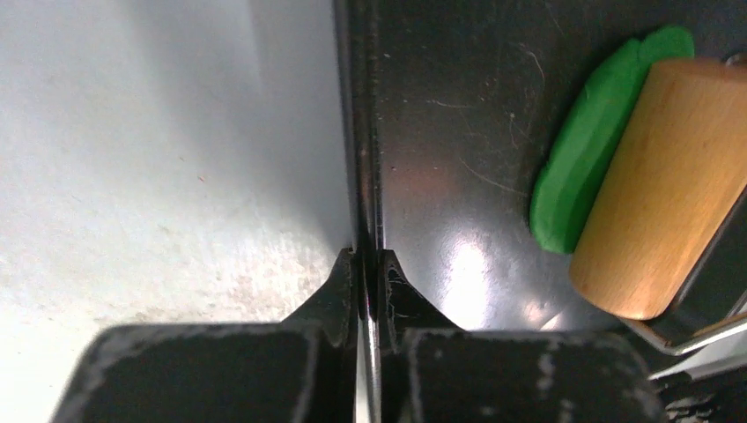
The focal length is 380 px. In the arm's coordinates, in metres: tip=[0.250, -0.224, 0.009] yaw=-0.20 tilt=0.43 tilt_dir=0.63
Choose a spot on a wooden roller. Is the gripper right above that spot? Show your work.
Wooden roller: pixel (676, 180)
Spot straight below the gripper: (366, 250)
Offset right in the picture: about 0.098 m
Offset up in the picture: about 0.036 m
Picture right, in the arm's axes = (cos(yaw), sin(yaw)) = (cos(-0.20), sin(-0.20)) = (0.980, -0.199)
Picture up, in the arm's axes = (-sin(yaw), cos(yaw)) = (0.199, 0.980)
Move = offset right * picture right + offset up * picture up = 0.098 * (0.980, -0.199) + 0.036 * (0.199, 0.980) = (0.103, 0.016) m
Goal = tip + move = (0.250, -0.224) + (0.103, 0.016) = (0.353, -0.208) m
Length of the move = sqrt(0.103^2 + 0.016^2) = 0.104 m
Lined up (within 0.02 m)? 0.104 >= 0.02, so no
